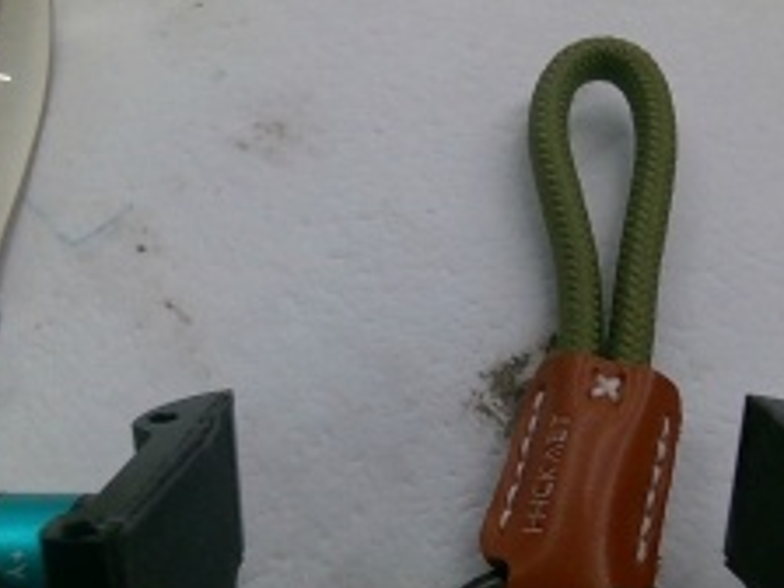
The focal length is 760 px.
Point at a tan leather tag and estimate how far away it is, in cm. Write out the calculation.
Pixel: (575, 519)
Opposite edges: (500, 482), (663, 507)
Span in pixels = √((663 - 500)² + (507 - 482)²) = 165 px
Real span ≈ 2.3 cm
Depth = focal length · real span / span in pixels = 760 · 2.3 / 165 = 10.6 cm
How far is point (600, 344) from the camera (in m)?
0.12
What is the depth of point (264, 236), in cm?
13.7
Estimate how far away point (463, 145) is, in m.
0.14
